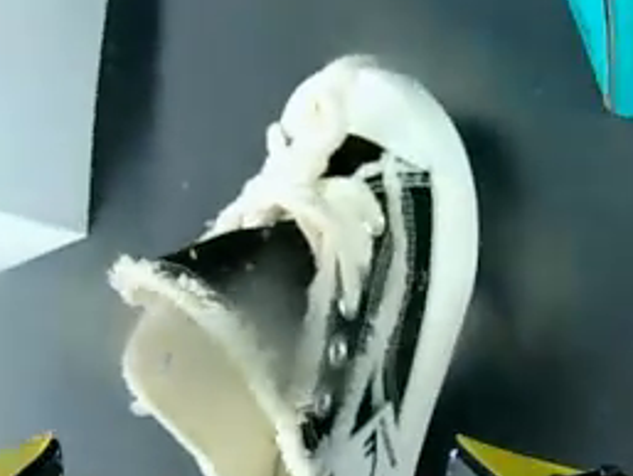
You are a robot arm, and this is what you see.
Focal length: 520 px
Input: depth from camera for the shoe at (318, 334)
I need it in centimeters. Round it.
Output: Roughly 16 cm from the viewpoint.
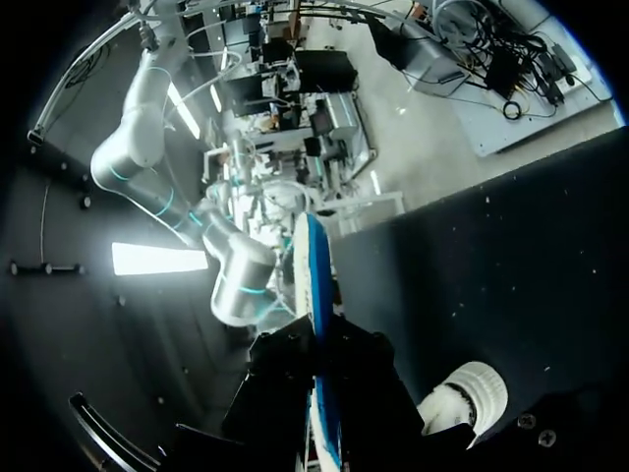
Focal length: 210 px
Input: depth from camera for the insole at (314, 285)
I need it in centimeters. Round it.
Output: Roughly 10 cm from the viewpoint.
